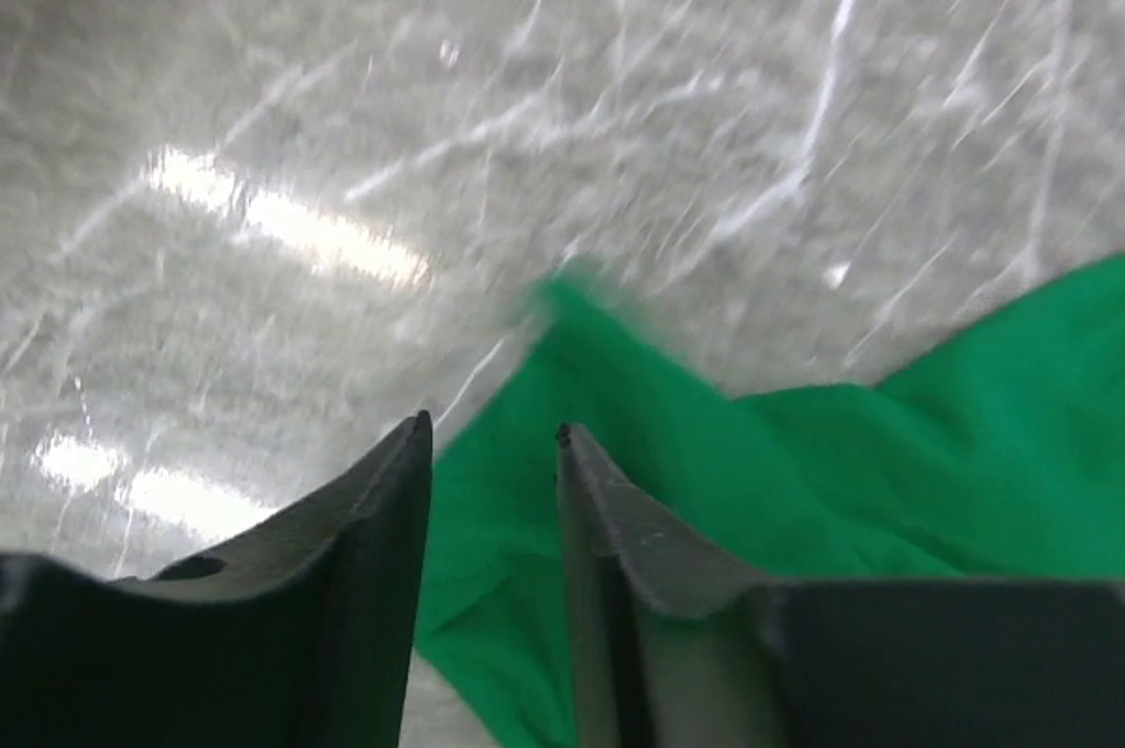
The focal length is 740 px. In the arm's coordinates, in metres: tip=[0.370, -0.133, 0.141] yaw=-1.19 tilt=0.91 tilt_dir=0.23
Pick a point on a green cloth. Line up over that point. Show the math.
Green cloth: at (978, 464)
Going straight down, the gripper lands at: (445, 399)
Gap right in the picture: about 0.213 m
Gap up in the picture: about -0.025 m
Picture right, in the arm's axes = (cos(yaw), sin(yaw)) = (cos(-1.19), sin(-1.19)) = (0.372, -0.928)
Picture up, in the arm's axes = (-sin(yaw), cos(yaw)) = (0.928, 0.372)
Move = gap right * picture right + gap up * picture up = 0.213 * (0.372, -0.928) + (-0.025) * (0.928, 0.372) = (0.056, -0.207) m
Goal = tip + move = (0.370, -0.133) + (0.056, -0.207) = (0.426, -0.340) m
Distance to move = sqrt(0.056^2 + (-0.207)^2) = 0.214 m
Lined up already (within 0.02 m)? 0.214 >= 0.02, so no
